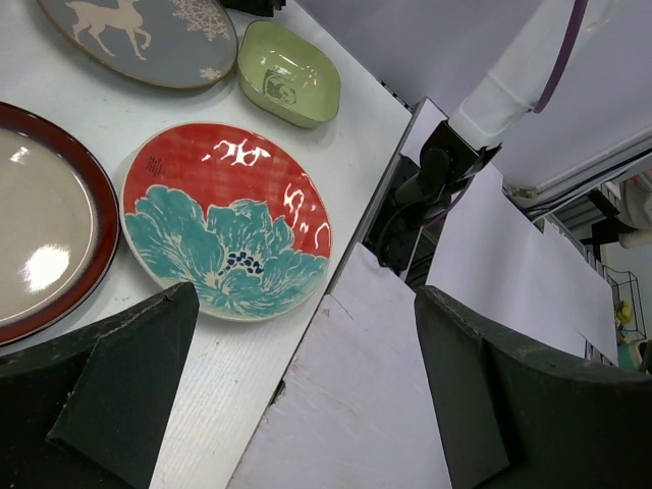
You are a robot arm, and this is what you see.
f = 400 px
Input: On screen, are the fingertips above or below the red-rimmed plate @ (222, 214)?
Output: below
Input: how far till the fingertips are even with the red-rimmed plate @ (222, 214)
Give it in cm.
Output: 20.0 cm
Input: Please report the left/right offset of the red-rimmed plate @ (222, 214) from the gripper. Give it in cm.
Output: left 9.3 cm
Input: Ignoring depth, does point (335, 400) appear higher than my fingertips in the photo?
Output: no
